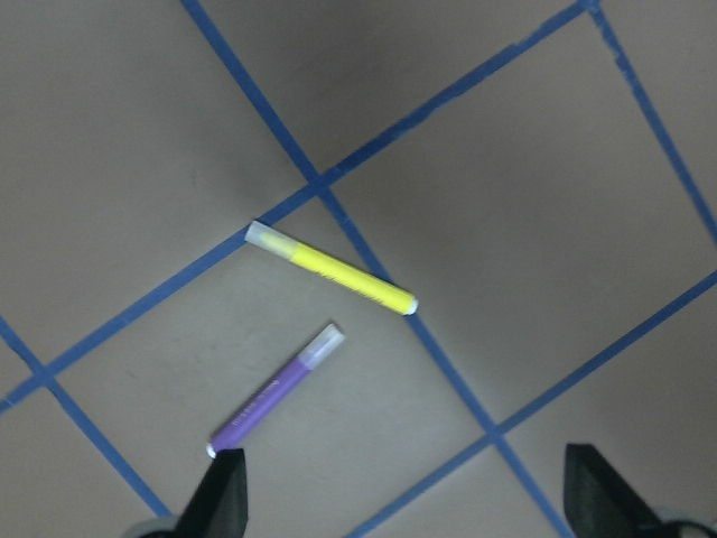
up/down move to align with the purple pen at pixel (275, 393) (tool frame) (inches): 2.2 down
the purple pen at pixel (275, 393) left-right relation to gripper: left
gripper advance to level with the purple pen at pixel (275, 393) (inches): 8.4
